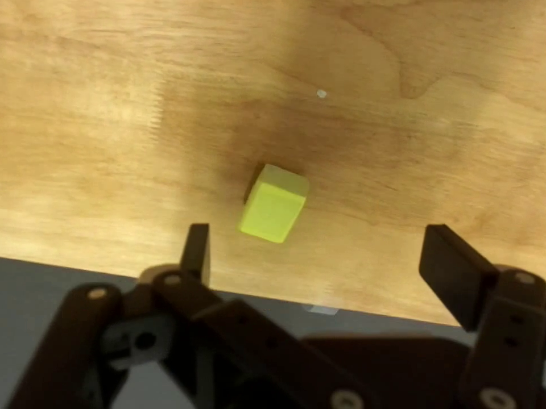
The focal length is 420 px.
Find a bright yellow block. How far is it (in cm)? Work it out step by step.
Position in the image: (275, 200)
Edges: (262, 237), (287, 171)
Size in the image = √((287 - 262)² + (237 - 171)²) = 71 px
Actual size ≈ 4.2 cm
Distance from the camera = focal length × actual size / size in the image = 420 × 4.2 / 71 = 24.8 cm
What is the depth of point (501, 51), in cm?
22.4
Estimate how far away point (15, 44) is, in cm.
21.7
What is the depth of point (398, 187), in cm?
26.1
